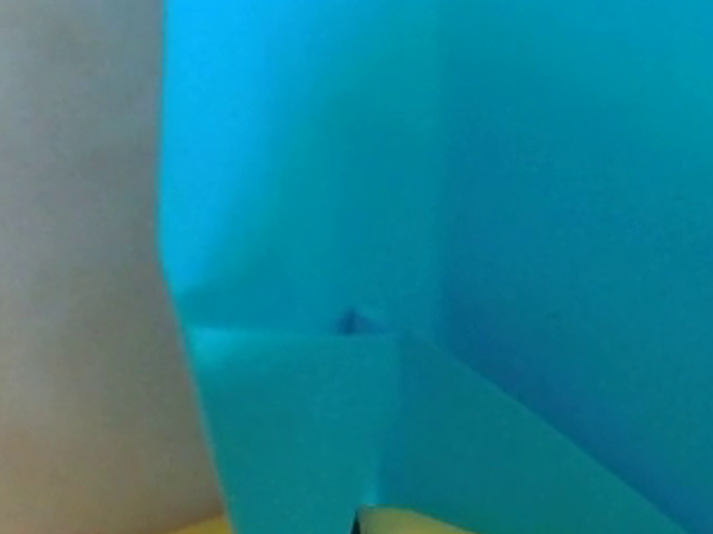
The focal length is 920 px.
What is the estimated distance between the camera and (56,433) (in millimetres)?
76

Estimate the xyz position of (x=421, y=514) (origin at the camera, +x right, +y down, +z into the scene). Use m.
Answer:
(0.006, 0.023, 0.088)

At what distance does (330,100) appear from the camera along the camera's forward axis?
78 millimetres

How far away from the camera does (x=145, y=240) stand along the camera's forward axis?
3.00 inches

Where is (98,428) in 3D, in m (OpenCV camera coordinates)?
(-0.022, 0.014, 0.078)

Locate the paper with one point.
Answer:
(632, 114)

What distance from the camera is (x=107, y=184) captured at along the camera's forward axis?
7.3 centimetres

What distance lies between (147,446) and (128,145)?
0.027 m

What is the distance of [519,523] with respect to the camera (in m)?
0.081

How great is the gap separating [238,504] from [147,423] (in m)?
0.019

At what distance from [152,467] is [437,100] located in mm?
43

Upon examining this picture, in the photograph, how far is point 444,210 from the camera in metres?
0.089

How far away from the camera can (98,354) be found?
7.6 centimetres

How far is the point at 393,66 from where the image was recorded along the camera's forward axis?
0.082 metres
